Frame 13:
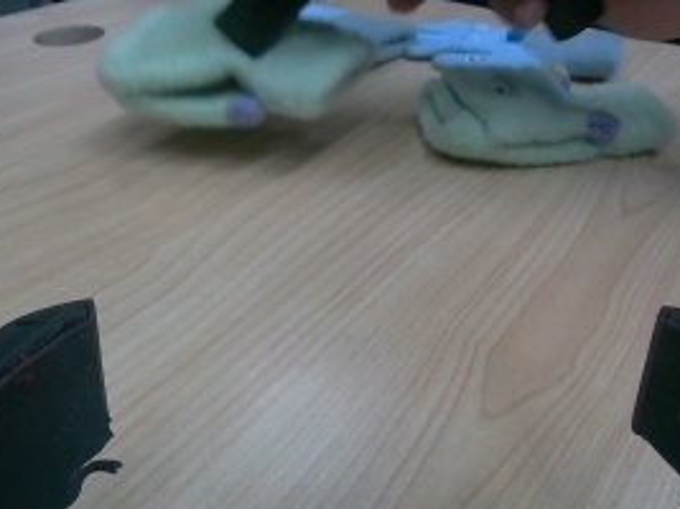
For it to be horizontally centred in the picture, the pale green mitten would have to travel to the left.
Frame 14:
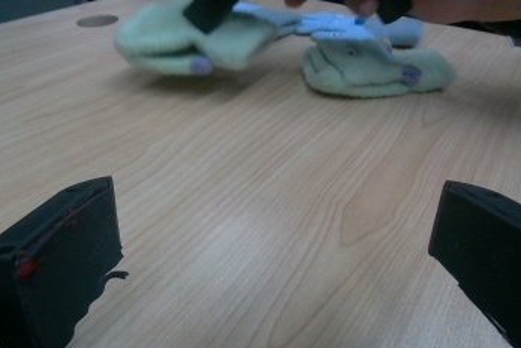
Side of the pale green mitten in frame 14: right.
